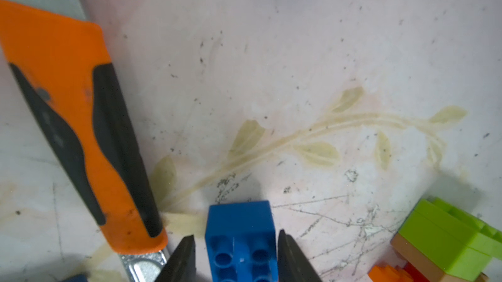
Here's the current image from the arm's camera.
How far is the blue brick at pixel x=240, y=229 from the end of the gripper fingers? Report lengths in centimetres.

0.8 centimetres

